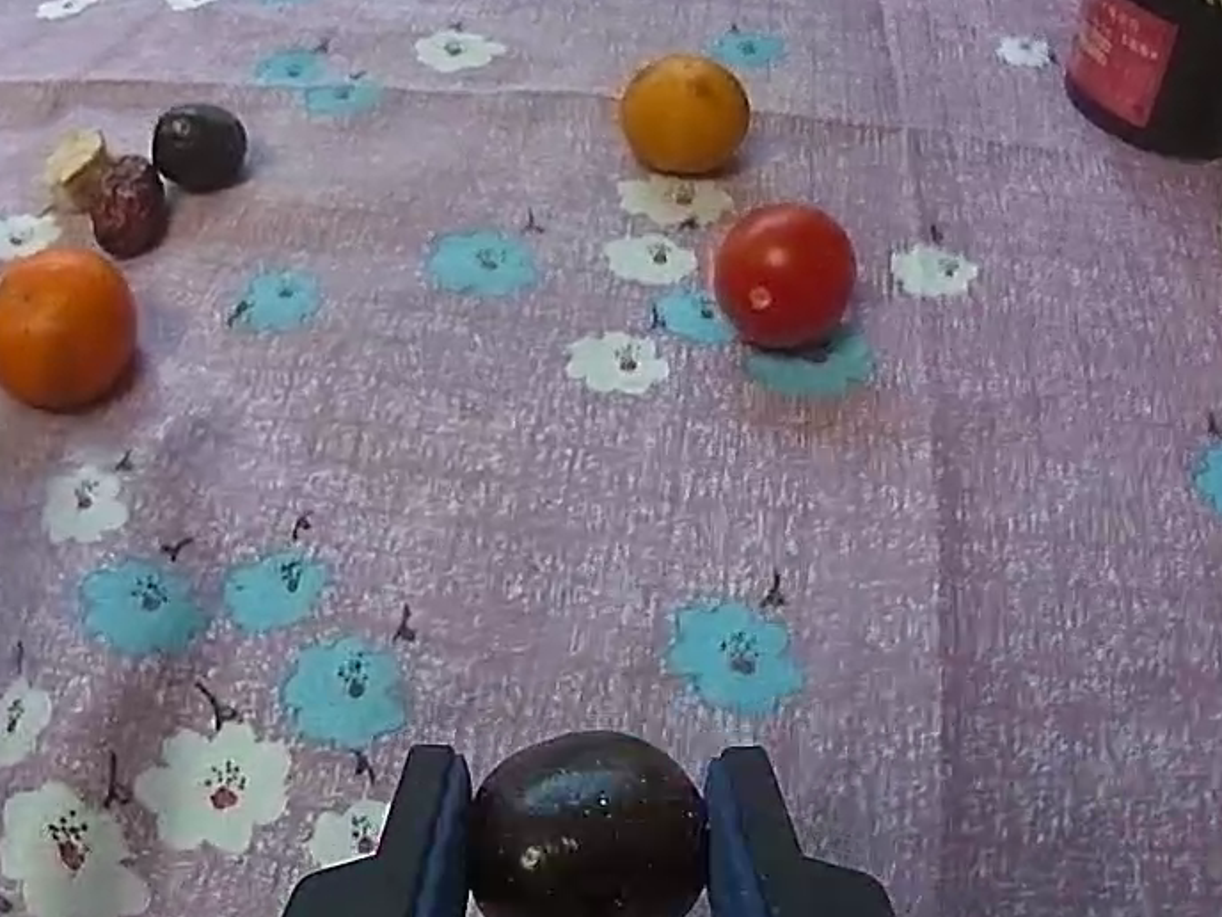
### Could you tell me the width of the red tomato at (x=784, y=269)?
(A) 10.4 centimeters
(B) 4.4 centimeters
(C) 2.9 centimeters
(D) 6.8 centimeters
C

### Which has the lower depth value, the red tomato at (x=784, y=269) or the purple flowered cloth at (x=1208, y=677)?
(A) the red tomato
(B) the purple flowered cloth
B

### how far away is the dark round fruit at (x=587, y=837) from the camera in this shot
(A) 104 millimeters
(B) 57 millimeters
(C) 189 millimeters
A

